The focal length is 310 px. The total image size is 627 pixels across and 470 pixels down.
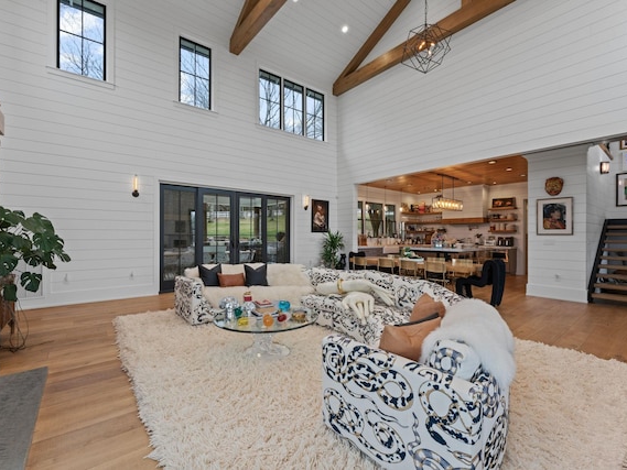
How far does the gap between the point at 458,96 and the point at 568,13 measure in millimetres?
1817

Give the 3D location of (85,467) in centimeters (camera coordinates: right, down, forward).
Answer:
(-121, 124, 164)

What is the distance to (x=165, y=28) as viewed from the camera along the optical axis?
5.99 m

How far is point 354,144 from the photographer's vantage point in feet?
27.3

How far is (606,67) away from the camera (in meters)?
4.36

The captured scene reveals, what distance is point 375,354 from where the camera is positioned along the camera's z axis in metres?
1.64

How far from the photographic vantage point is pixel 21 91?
15.4ft

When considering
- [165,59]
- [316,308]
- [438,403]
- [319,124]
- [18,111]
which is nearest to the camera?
[438,403]

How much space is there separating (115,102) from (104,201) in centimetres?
179

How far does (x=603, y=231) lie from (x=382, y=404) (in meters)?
7.80

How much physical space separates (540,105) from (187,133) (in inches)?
252

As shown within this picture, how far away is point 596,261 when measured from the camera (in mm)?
5915

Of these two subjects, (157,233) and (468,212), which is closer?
(157,233)

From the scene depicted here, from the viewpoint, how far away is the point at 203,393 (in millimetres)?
2283

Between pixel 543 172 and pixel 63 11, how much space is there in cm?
917

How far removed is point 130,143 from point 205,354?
454cm

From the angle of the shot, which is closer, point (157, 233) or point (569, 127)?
point (569, 127)

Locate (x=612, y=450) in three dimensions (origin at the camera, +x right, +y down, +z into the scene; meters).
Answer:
(1.70, 1.23, 1.75)

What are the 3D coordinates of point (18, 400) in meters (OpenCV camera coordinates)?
(-2.12, 1.19, 2.21)

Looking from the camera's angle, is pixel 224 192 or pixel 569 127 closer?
pixel 569 127

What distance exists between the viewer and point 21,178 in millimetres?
4720

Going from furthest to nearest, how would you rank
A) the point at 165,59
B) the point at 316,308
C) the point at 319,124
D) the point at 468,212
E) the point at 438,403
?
the point at 468,212
the point at 319,124
the point at 165,59
the point at 316,308
the point at 438,403

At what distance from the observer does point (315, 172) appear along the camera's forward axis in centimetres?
841
